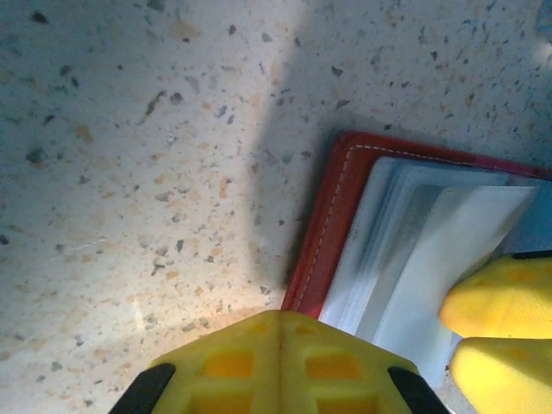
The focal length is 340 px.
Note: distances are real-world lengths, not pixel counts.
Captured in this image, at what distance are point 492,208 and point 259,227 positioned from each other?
8.8 centimetres

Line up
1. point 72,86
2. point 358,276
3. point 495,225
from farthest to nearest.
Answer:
1. point 495,225
2. point 358,276
3. point 72,86

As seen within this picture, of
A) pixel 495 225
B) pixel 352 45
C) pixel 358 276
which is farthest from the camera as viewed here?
pixel 495 225

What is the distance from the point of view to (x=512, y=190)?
119 mm

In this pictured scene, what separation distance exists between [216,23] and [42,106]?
0.106 feet

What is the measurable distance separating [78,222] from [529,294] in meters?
0.137

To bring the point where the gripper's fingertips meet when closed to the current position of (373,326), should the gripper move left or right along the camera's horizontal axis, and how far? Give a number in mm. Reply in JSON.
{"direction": "right", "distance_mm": 31}

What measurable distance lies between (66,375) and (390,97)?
102 mm

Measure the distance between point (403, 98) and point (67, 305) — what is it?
0.304 ft

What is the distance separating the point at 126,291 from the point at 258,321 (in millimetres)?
31

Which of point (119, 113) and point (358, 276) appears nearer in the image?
point (119, 113)

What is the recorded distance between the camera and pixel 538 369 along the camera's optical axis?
0.085 metres

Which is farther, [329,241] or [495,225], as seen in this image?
[495,225]

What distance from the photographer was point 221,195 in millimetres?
75

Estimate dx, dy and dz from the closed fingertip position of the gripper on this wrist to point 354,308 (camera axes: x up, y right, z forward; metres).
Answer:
(0.003, 0.023, 0.009)

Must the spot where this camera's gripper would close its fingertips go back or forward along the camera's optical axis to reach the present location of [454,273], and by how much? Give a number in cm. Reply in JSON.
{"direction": "forward", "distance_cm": 3.1}

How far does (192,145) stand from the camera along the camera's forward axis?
0.067 metres

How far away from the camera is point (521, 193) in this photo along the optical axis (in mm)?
124

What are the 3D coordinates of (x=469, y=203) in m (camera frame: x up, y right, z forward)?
(0.001, 0.062, 0.107)

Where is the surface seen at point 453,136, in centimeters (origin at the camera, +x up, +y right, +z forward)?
(2.2, 5.5, 10.4)

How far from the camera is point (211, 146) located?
6.9 centimetres

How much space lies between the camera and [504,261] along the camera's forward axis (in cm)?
13.2

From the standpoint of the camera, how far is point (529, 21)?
0.098 m

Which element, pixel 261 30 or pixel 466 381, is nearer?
pixel 261 30

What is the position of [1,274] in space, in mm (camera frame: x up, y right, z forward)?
(-12, -50, 60)

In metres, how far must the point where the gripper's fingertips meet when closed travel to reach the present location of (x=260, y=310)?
0.008

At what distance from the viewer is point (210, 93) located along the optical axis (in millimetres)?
64
